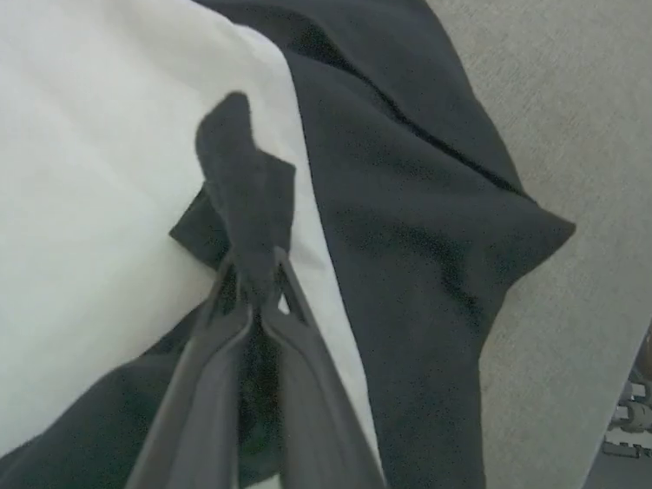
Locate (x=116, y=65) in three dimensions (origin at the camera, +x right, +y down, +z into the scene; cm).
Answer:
(-9.0, -7.9, 17.0)

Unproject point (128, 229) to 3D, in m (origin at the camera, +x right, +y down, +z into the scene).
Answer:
(-0.075, -0.006, 0.151)

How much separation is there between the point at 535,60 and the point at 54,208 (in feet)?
0.882

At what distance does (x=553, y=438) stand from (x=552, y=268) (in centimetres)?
7.7

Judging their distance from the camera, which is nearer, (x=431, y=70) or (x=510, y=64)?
(x=431, y=70)

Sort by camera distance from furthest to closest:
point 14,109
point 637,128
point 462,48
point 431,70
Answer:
point 637,128
point 462,48
point 431,70
point 14,109

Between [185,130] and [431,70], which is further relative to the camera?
[431,70]

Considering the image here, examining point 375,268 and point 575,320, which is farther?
point 575,320

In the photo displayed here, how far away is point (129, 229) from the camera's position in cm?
15.1

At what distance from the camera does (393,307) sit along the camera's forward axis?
181 mm

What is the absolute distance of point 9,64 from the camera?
15.3 cm

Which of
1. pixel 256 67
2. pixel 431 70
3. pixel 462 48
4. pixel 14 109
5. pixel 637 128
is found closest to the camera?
pixel 14 109

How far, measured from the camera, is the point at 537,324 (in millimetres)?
216

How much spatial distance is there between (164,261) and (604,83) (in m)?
0.277

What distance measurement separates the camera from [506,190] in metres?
0.207

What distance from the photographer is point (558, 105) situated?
261 millimetres

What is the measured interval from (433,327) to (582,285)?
0.306ft

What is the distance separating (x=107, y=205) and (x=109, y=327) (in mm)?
46

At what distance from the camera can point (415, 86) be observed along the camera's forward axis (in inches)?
8.17

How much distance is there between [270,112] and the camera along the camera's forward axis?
185mm

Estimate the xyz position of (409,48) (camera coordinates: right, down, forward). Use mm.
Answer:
(39, -95, 212)

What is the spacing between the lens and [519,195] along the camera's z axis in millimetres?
208

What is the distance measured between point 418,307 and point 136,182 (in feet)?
0.408
